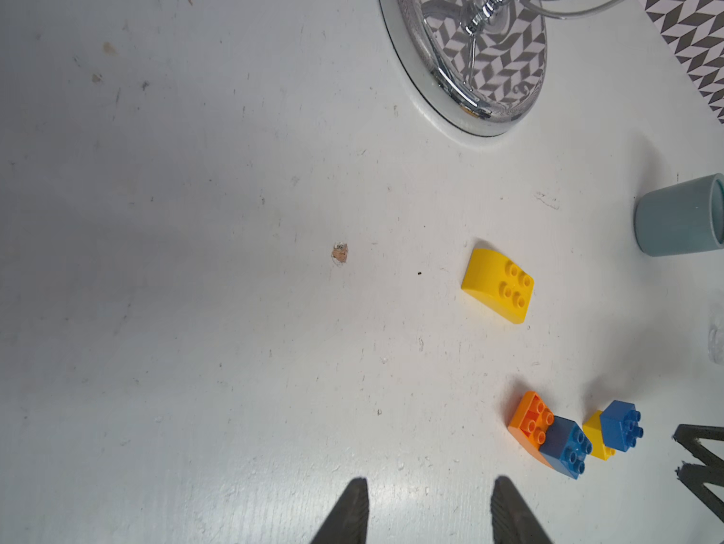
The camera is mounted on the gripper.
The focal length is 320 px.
1. To withdraw sideways from the grey-blue cup, should the gripper move to the left or to the right?
Left
2. To drag the mounted blue brick near (620, 418) across to the grey-blue cup, does it go up or down in the image?
Up
3. With the gripper not moving, is it right or left that the yellow brick near (496, 283) must go in the image to align with it?
Left
4. Which way should the gripper move sideways to line up with the mounted blue brick near (620, 418), left or right?
Right
5. Relative to where the yellow brick near (496, 283) is, is the grey-blue cup closer to the lens or farther from it?
Farther
6. Should the mounted blue brick near (620, 418) go down or up in the frame in order to reach the yellow brick near (496, 283)?
Up
